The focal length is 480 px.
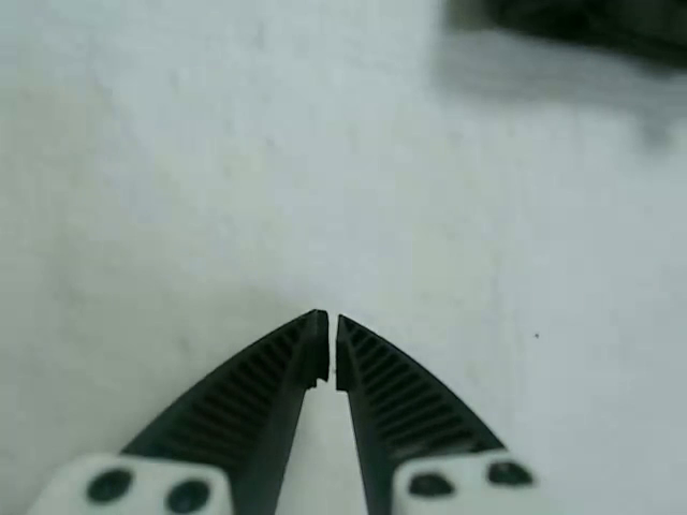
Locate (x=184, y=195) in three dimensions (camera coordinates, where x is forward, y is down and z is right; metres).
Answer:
(0.143, -0.018, -0.050)

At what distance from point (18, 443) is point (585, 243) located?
17.6 centimetres

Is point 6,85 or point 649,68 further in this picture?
point 649,68

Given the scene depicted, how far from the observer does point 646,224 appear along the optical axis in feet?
0.527

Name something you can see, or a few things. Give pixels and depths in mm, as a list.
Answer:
- bare white table (215, 161): 146 mm

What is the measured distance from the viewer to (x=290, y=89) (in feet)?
0.496

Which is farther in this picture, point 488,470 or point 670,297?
point 670,297

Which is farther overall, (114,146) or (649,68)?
(649,68)

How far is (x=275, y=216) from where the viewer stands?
0.478 ft

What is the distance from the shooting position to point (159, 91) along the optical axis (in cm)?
14.6

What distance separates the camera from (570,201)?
0.519 feet

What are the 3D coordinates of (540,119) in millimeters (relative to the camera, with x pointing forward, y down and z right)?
(161, -46, 61)

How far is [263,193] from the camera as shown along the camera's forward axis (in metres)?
0.146

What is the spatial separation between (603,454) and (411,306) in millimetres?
74

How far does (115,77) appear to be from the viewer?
14.5 centimetres

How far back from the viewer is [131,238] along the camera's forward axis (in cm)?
14.0

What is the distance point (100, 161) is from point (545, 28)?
14.9cm

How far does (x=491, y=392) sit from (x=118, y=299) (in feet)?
0.368
